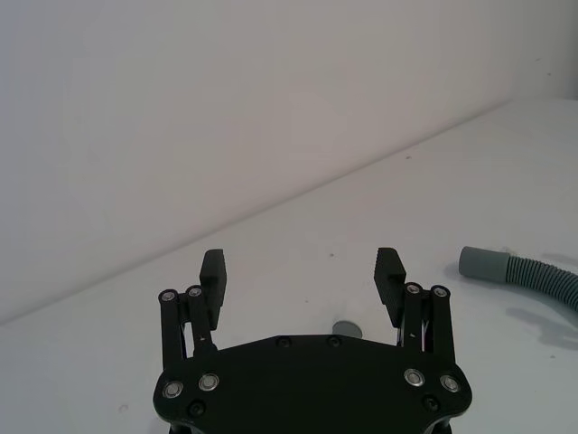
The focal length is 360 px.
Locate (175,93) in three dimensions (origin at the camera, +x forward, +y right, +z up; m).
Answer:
(0.419, -0.133, 0.147)

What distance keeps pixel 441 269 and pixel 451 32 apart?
478 millimetres

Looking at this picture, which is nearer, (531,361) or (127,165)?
(531,361)

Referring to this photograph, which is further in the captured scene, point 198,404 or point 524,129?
point 524,129

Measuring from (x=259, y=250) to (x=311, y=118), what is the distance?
219 millimetres

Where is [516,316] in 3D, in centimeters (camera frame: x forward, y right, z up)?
(30.9, 20.0, -8.6)

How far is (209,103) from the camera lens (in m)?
0.446

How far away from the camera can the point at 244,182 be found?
521 millimetres

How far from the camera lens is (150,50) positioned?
1.267 feet

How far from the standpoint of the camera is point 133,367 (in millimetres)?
339

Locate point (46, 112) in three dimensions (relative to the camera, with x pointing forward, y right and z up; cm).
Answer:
(35.7, -24.5, 10.7)

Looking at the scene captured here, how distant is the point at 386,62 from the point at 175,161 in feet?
1.247

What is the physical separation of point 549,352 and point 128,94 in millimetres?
468

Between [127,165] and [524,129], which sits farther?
[524,129]

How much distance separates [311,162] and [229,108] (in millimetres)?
167

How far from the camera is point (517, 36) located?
2.419 feet

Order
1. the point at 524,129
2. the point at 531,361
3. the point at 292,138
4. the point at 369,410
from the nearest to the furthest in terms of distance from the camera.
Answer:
the point at 369,410 < the point at 531,361 < the point at 292,138 < the point at 524,129

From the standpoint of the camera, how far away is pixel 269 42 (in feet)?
1.498

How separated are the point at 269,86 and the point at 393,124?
10.63 inches

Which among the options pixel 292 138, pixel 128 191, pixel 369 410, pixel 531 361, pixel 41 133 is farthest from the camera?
pixel 292 138

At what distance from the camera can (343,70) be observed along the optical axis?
1.771 ft

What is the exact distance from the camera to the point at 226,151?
1.593ft

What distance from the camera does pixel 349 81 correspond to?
1.821 ft
